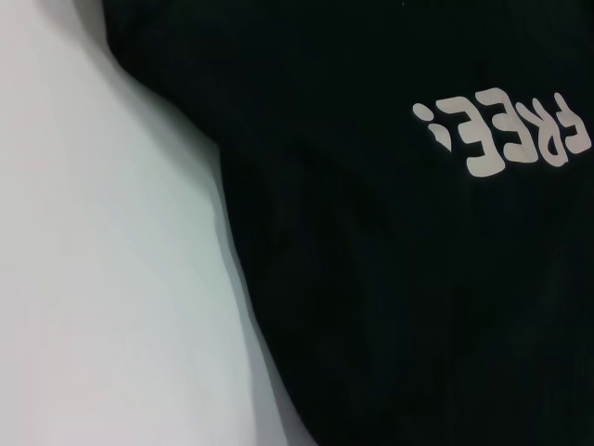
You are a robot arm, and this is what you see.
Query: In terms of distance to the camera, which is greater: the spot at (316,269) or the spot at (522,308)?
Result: The spot at (522,308)
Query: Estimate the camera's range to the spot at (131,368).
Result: 18.6 cm
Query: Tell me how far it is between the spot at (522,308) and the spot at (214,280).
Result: 16.6 cm
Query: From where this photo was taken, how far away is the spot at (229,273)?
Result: 21.8 cm
